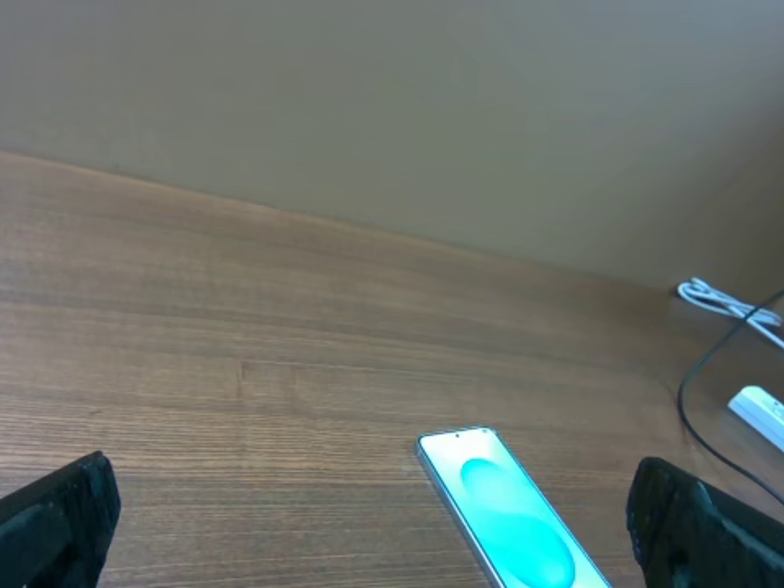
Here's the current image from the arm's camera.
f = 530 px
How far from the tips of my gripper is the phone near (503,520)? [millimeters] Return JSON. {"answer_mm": 263}
